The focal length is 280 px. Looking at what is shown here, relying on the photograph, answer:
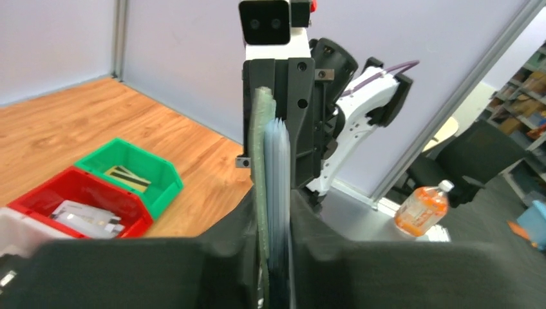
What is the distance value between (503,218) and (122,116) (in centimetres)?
415.2

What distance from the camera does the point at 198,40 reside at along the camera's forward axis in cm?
87.3

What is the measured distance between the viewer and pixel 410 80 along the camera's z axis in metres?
0.491

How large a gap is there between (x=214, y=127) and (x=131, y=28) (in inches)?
16.60

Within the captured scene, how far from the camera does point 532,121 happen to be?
4.541 meters

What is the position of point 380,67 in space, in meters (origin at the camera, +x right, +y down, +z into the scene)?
(0.190, -0.165, 0.511)

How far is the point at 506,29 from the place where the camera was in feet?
2.126

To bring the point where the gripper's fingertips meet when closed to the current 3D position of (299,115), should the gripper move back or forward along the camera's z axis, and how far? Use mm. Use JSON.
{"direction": "forward", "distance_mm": 58}

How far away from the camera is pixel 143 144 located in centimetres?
74.8

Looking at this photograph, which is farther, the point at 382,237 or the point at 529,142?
the point at 529,142

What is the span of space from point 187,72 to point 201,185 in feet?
1.425

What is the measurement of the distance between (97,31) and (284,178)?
40.03 inches

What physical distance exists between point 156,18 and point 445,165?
2.587 m

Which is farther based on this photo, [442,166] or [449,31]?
[442,166]

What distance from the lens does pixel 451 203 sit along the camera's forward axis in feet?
7.368

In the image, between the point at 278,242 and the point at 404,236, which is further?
the point at 404,236

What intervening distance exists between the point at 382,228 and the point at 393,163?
0.208 meters

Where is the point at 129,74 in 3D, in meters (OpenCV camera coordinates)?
(-0.541, -0.302, 1.002)

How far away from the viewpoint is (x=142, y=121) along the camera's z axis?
2.695ft

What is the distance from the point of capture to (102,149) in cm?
58.2

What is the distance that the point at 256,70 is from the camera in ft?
0.732

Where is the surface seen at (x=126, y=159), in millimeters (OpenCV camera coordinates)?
(-348, 6, 636)

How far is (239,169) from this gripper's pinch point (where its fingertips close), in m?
0.682

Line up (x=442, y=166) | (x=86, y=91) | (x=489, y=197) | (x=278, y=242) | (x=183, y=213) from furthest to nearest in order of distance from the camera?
(x=489, y=197) → (x=442, y=166) → (x=86, y=91) → (x=183, y=213) → (x=278, y=242)

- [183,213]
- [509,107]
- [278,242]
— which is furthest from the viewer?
[509,107]

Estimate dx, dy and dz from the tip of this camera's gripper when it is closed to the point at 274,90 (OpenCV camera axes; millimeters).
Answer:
(-2, -71, 70)

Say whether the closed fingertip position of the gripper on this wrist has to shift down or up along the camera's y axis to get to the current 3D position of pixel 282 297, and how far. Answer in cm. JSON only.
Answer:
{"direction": "down", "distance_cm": 2.9}
